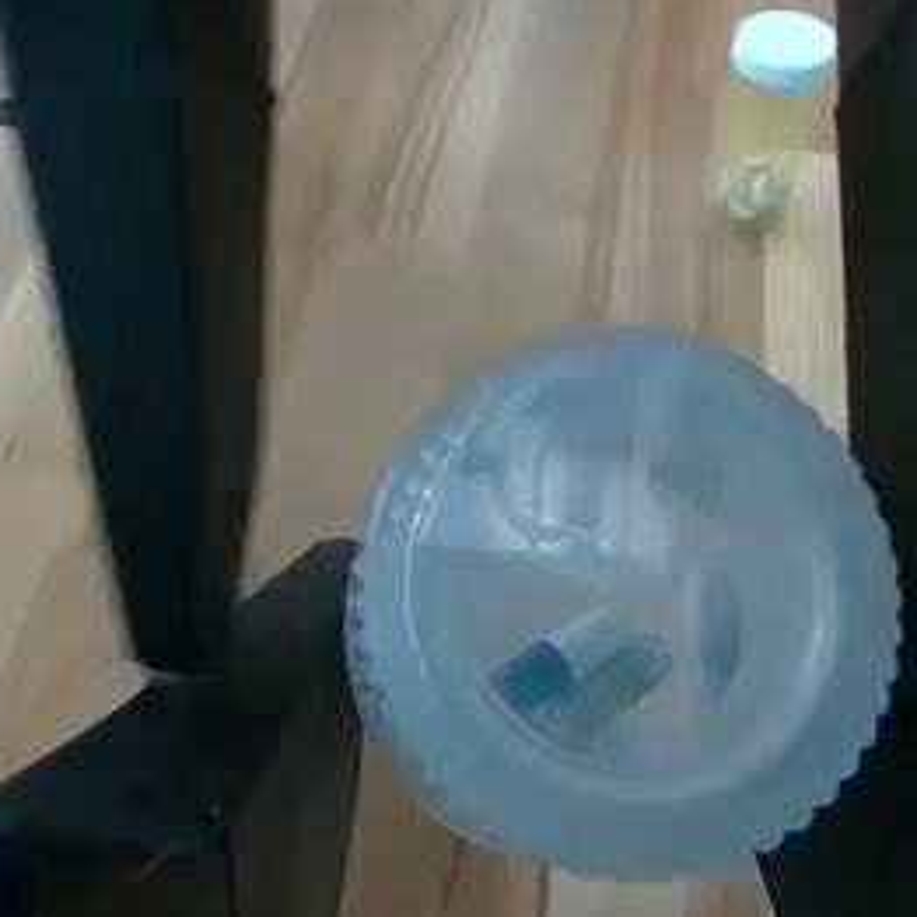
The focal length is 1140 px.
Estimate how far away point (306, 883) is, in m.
0.07
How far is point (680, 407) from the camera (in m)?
0.08
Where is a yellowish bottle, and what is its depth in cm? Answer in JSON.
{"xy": [785, 40], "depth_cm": 30.2}
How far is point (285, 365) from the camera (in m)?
0.32
